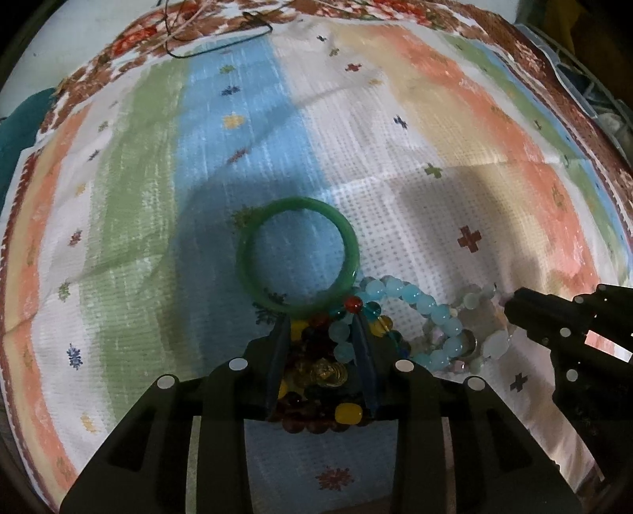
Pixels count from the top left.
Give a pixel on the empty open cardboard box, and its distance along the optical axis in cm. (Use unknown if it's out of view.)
unknown

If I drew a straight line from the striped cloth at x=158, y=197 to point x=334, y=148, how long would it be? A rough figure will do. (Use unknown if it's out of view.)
15cm

